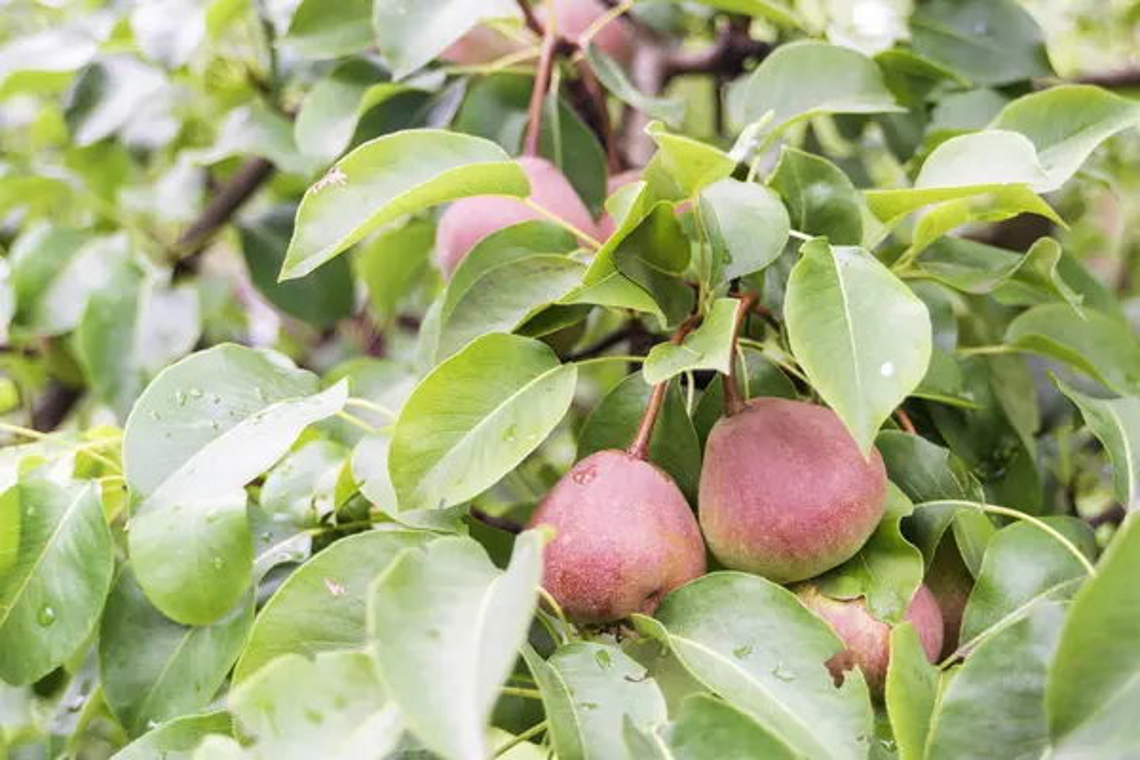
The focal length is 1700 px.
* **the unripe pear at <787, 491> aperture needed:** 5.6 cm
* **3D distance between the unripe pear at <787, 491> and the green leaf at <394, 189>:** 15.3 cm
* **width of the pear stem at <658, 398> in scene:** 0.5 cm
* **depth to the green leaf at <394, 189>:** 52.9 cm
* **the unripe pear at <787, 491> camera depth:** 51.7 cm
